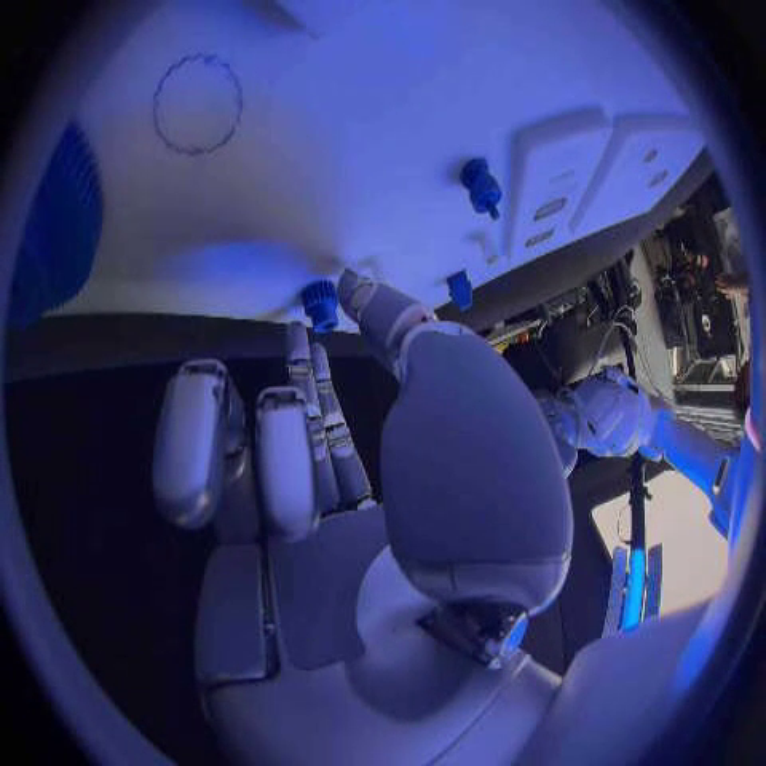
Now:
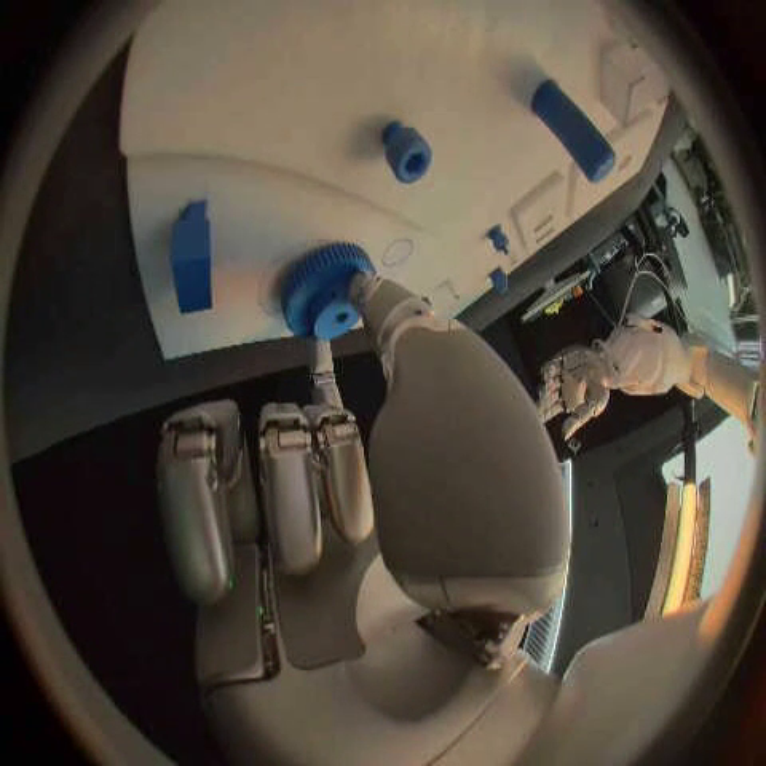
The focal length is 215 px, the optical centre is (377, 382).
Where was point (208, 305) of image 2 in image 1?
moved
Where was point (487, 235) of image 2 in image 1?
[460, 175]
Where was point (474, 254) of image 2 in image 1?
[429, 216]
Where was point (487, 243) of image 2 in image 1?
[456, 200]
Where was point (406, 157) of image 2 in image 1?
moved
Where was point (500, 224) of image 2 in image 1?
[488, 162]
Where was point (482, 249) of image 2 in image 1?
[445, 213]
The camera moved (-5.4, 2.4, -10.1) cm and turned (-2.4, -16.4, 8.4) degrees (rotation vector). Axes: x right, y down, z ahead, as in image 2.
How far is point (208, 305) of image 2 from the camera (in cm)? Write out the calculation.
In image 1: it moved, so can't triangulate
Depth ≈ 6.0 cm
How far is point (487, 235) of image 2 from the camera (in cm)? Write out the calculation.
In image 1: (460, 175)
Lens distortion: too large to triangulate
Depth ≈ 16.1 cm
